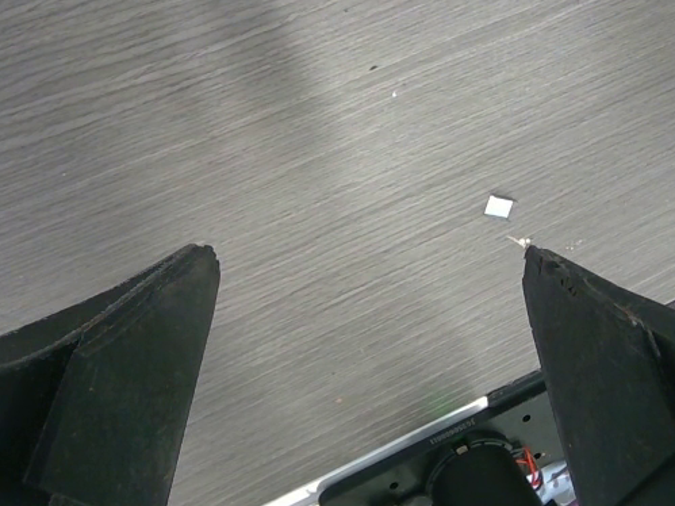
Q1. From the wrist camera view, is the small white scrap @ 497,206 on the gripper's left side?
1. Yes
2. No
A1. 2

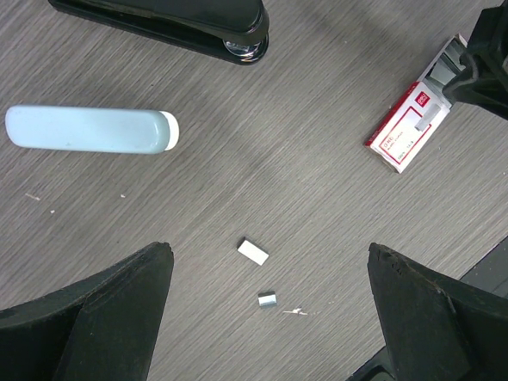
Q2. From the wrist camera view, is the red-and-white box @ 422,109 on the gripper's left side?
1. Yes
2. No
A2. 2

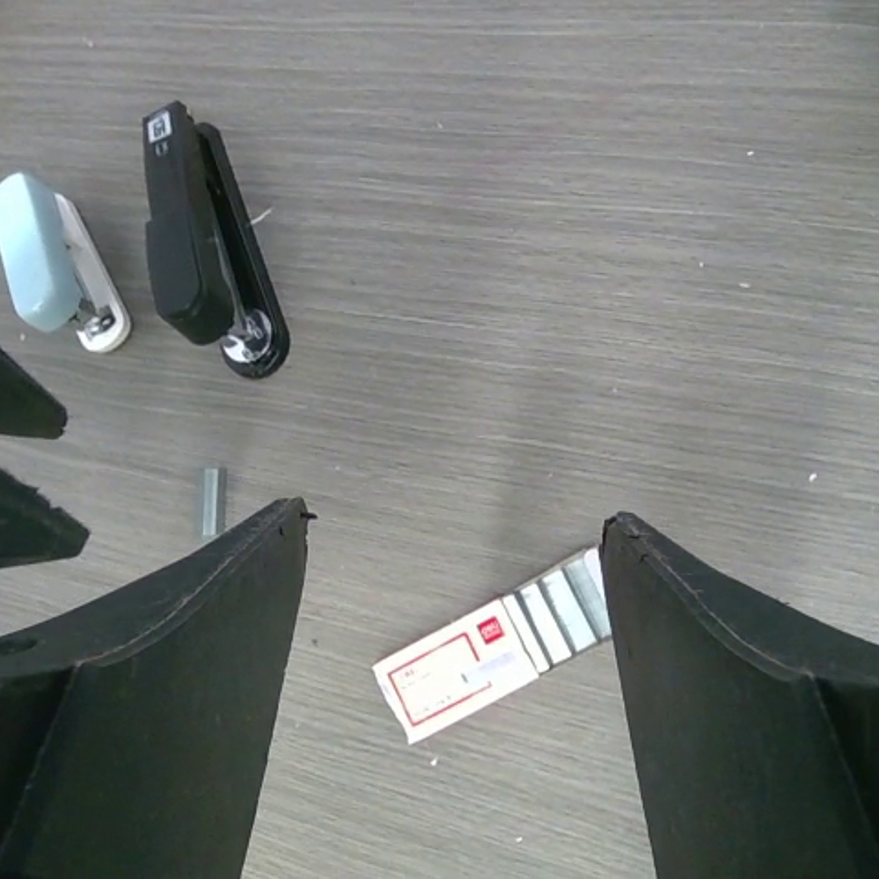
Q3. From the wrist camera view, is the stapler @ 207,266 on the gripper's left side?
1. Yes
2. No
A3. 1

